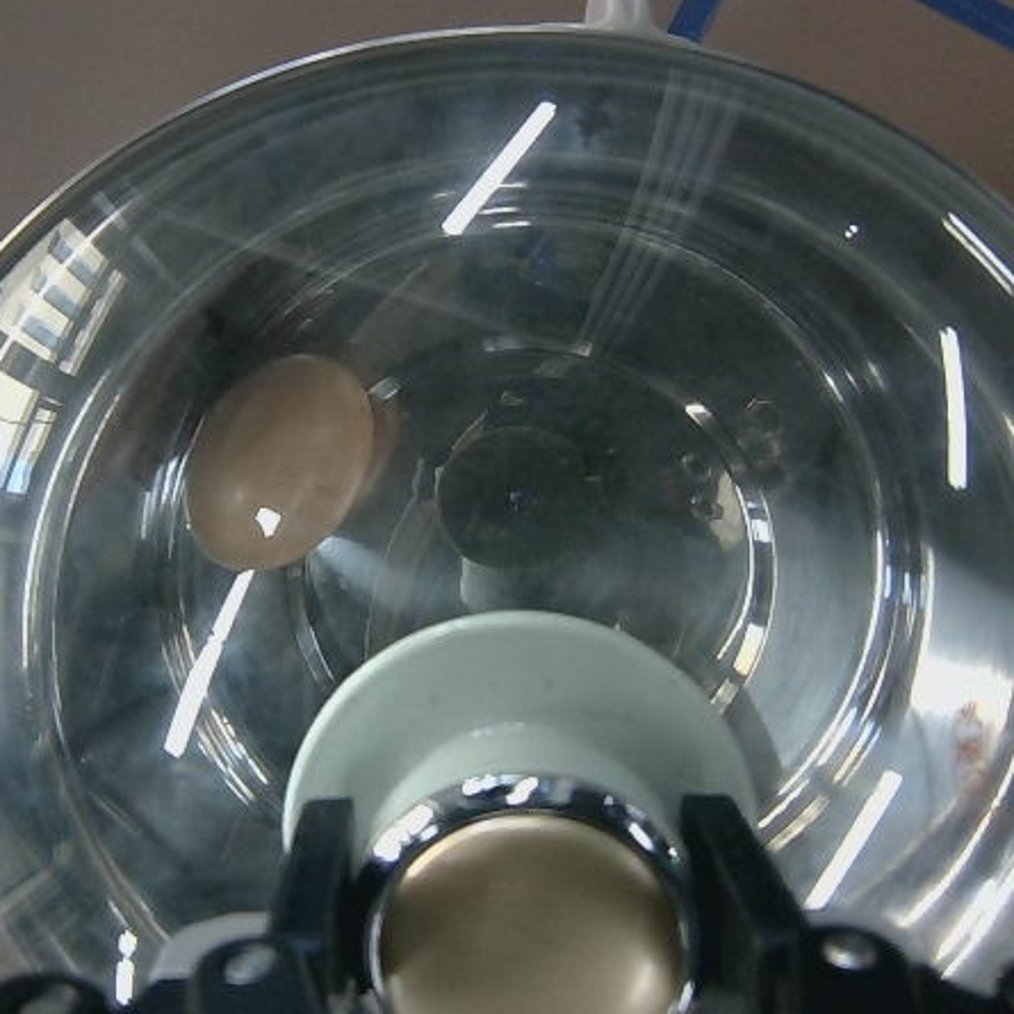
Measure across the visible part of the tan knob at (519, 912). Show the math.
Physical size ~ 3.7 cm
Endpoints: (381, 912), (680, 912)
Apparent size = 680 - 381 = 299 px
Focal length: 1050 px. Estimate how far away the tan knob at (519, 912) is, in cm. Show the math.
Distance = focal length * physical size / apparent size = 1050 * 3.7 / 299 = 13.0 cm
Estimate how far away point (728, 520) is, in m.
0.267
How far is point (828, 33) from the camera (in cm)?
30.0
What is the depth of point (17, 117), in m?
0.319
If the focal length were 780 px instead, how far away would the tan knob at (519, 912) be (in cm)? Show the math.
Distance = focal length * physical size / apparent size = 780 * 3.7 / 299 = 9.7 cm
